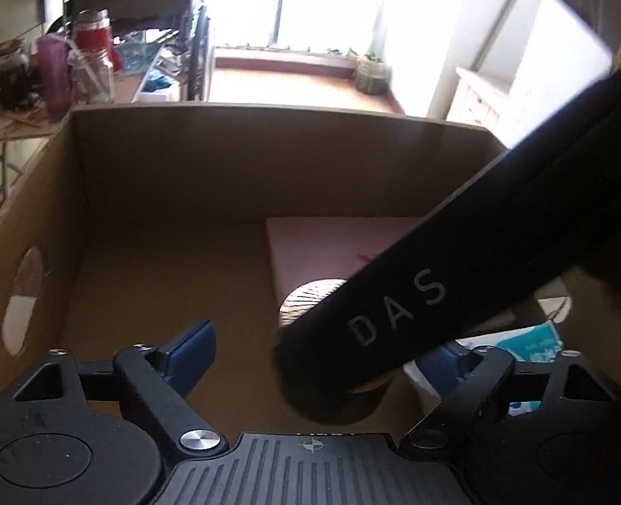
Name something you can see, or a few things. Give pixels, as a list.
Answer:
- dark bar (417, 306)

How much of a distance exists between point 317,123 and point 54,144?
166mm

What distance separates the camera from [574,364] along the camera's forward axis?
8.0 cm

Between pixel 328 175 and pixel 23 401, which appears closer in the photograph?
pixel 23 401

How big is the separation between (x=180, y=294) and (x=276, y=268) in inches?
2.69

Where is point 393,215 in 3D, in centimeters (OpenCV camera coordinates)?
(6.8, -3.0, 31.0)

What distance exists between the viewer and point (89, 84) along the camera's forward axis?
0.556 meters

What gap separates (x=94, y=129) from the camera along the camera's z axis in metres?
0.210

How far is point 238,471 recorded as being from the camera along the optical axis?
5.5 centimetres

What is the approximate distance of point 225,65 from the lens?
7.200 ft

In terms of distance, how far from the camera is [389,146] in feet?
0.856

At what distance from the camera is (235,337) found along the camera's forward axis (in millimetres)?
234

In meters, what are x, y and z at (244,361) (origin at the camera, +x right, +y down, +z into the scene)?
(-0.040, 0.066, 0.225)

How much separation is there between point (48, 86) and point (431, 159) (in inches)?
26.54

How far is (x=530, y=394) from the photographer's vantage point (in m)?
0.083

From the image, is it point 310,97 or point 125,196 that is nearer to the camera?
point 125,196

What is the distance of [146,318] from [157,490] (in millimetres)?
199

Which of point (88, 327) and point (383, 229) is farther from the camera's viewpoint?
point (383, 229)
